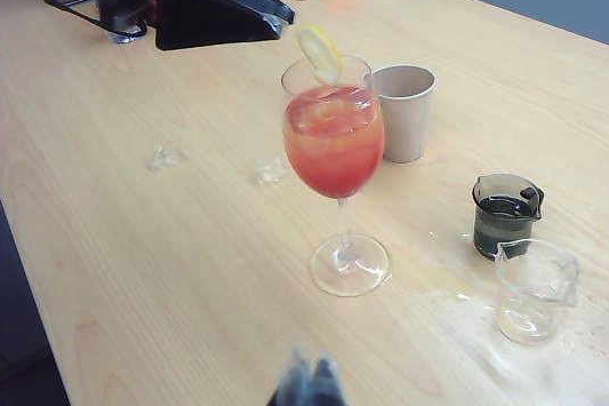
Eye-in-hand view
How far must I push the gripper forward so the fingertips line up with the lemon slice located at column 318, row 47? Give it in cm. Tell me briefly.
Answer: 31 centimeters forward.
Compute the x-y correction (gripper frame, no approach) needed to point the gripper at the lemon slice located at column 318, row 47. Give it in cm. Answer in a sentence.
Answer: Shift 3 centimeters left and 4 centimeters down.
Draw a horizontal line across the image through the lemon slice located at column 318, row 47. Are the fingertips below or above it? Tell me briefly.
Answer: The fingertips appear below the lemon slice located at column 318, row 47 in the image.
